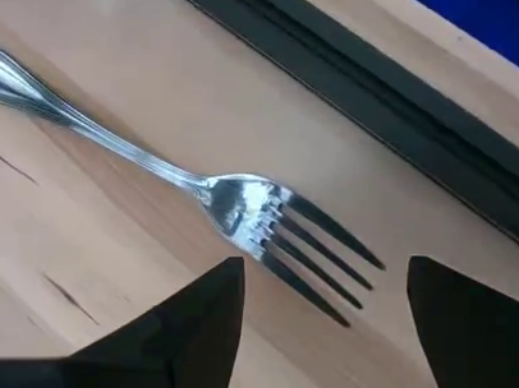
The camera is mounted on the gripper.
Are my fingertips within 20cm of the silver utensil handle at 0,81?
Yes

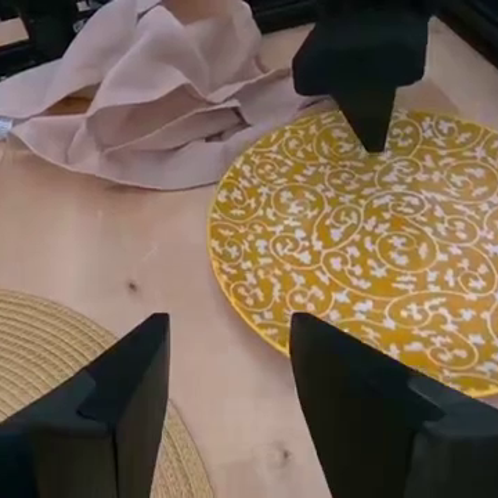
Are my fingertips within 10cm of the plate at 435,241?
No

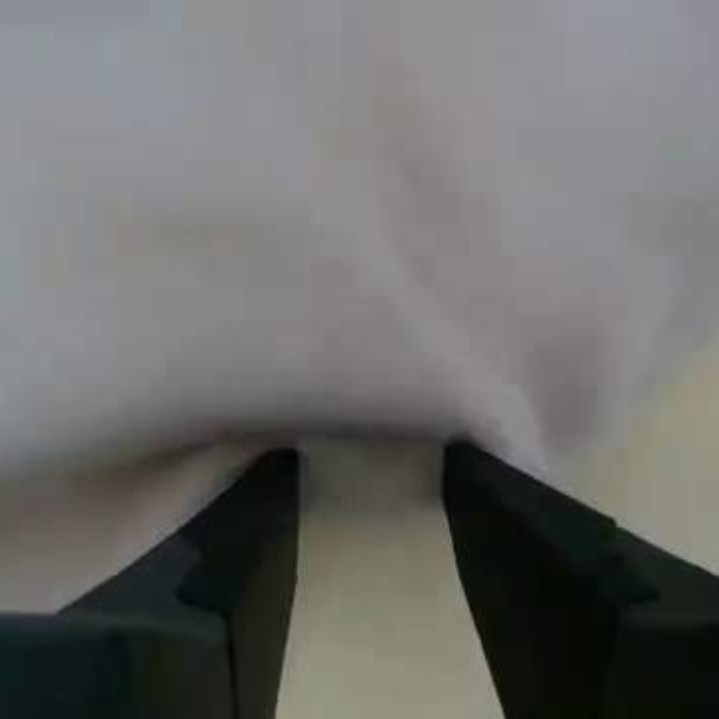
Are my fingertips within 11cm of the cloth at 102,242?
Yes

